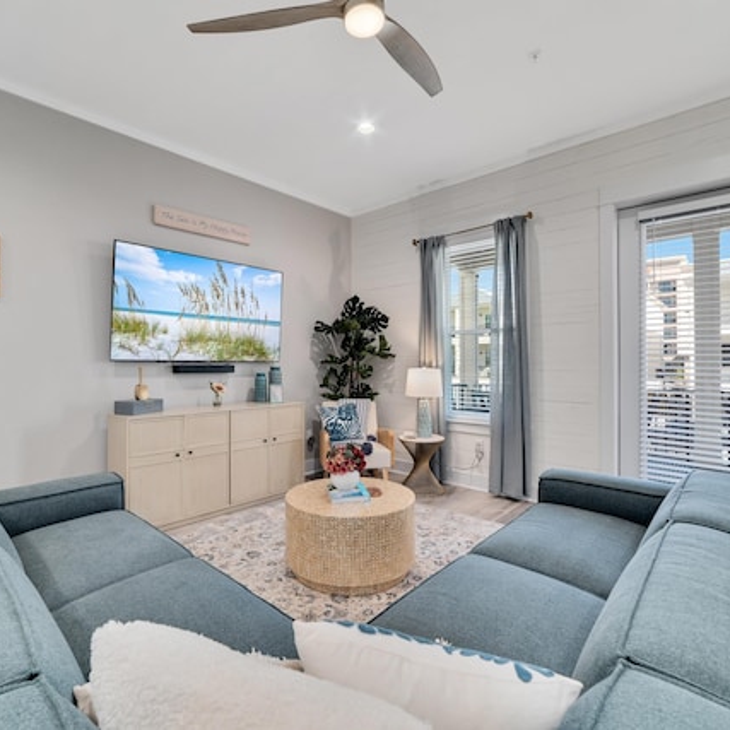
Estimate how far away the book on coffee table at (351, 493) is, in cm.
237.6
